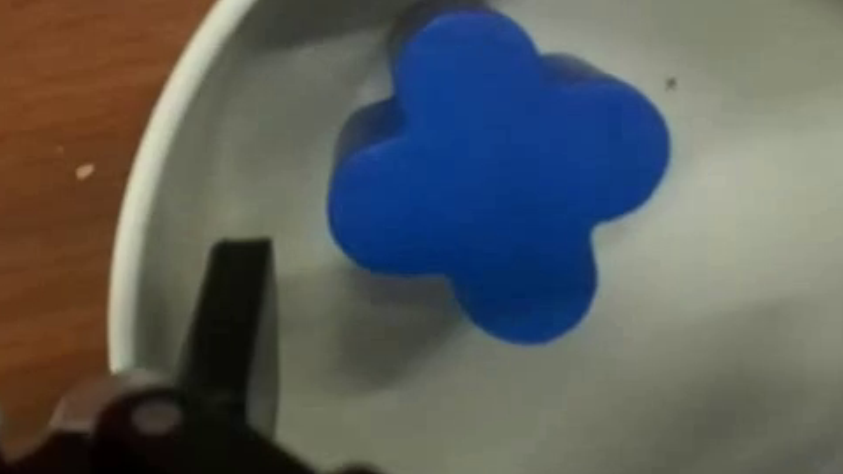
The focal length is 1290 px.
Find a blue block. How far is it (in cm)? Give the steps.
Location: (497, 169)
Edge pixels: (370, 107), (595, 230)
Apparent size = √((595 − 370)² + (230 − 107)²) = 256 px
Physical size ≈ 3.6 cm
Depth = focal length × physical size / apparent size = 1290 × 3.6 / 256 = 18.1 cm
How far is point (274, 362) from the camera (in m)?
0.15
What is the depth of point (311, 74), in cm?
18.4
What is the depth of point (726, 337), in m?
0.20
